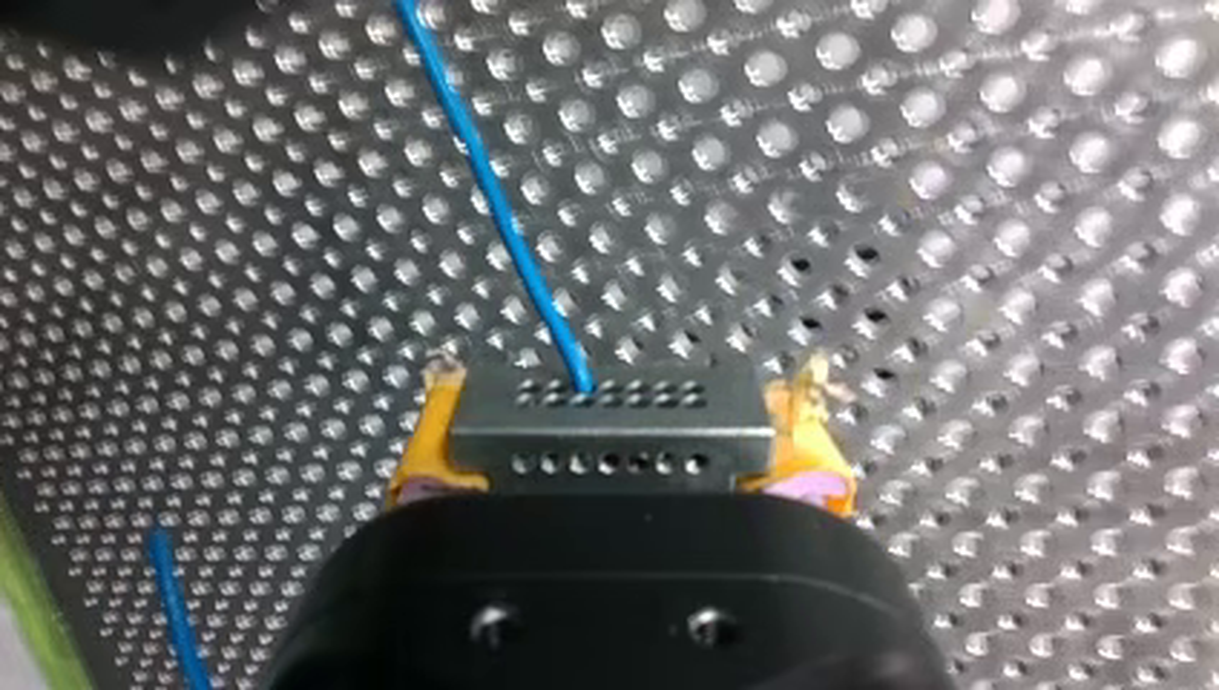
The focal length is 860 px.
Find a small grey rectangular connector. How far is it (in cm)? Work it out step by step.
Location: (665, 432)
Endpoints: (452, 425), (771, 425)
Apparent span = 771 - 452 = 319 px
Actual span ≈ 4.3 cm
Distance = focal length * actual span / apparent span = 860 * 4.3 / 319 = 11.6 cm
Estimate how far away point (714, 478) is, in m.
0.12
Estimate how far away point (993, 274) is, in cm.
24.5
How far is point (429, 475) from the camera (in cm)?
11.9
